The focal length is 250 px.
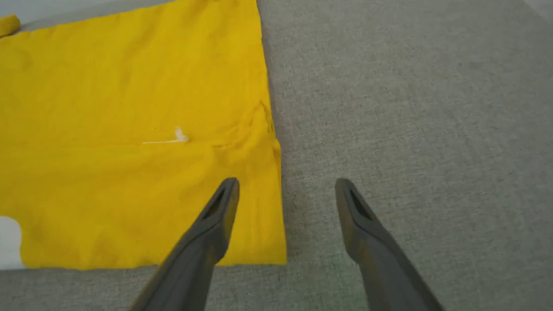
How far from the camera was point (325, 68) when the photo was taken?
0.197 metres

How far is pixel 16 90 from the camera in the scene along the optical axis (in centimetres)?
21.8

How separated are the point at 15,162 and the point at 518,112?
0.344m

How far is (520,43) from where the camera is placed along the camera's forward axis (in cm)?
19.8

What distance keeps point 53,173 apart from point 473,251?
0.829 feet

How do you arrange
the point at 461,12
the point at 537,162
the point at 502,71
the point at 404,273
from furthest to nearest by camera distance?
the point at 461,12
the point at 502,71
the point at 537,162
the point at 404,273

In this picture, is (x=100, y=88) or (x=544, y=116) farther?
(x=100, y=88)

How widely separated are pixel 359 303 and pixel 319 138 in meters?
0.098

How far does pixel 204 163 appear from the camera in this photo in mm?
152

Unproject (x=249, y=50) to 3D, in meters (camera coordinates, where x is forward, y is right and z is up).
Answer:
(0.208, -0.021, 0.084)

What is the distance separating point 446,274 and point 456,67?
154mm

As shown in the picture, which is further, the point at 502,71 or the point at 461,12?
the point at 461,12

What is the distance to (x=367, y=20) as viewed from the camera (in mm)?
228

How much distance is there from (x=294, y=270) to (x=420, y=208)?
7.9 centimetres

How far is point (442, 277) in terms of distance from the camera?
12.0cm

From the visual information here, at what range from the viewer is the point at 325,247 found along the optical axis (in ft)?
0.431

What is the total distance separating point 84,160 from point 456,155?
0.772 feet

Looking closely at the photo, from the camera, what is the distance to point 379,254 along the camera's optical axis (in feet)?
0.228

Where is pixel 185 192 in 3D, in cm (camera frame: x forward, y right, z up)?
(14.5, -5.2, -2.1)

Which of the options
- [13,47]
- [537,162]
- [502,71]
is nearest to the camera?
[537,162]

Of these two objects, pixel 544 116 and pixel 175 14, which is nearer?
pixel 544 116

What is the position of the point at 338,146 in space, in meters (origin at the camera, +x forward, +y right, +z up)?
(0.161, 0.040, 0.006)

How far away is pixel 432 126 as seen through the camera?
0.532 ft
